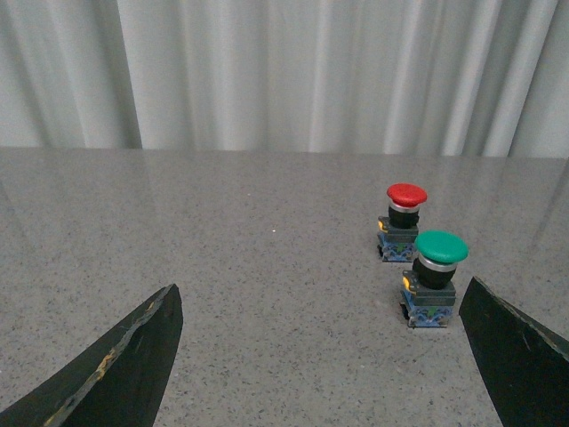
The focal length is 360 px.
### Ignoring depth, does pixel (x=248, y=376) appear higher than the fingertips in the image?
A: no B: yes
A

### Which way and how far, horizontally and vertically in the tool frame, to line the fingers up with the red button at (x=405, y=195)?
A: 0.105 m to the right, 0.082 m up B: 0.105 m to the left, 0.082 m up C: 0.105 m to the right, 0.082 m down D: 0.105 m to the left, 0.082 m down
C

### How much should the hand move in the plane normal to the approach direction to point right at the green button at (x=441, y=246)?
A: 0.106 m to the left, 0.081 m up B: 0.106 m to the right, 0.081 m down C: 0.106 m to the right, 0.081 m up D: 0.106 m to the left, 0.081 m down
B

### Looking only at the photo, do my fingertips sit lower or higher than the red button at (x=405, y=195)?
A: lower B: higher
A

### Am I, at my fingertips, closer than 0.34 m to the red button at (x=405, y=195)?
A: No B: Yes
B

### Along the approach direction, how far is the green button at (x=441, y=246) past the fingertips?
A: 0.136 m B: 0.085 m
A

